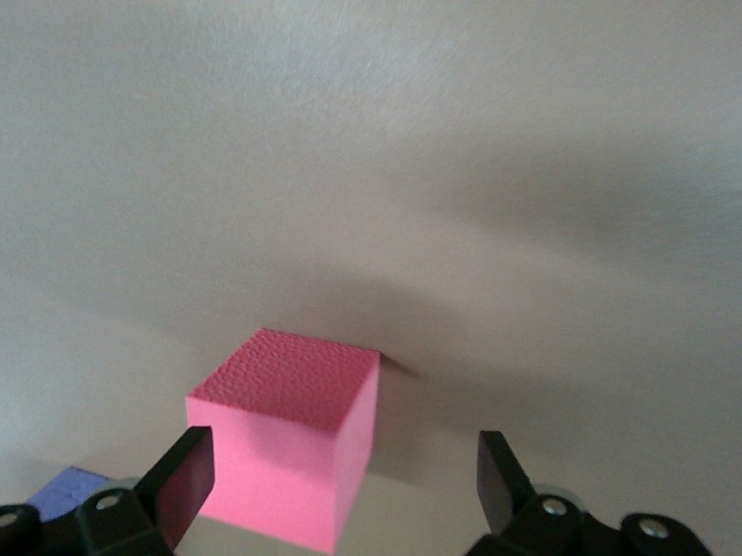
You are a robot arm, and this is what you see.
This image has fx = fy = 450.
1. Is the gripper lined up with the pink block to within 4 centimeters?
[A] No
[B] Yes
B
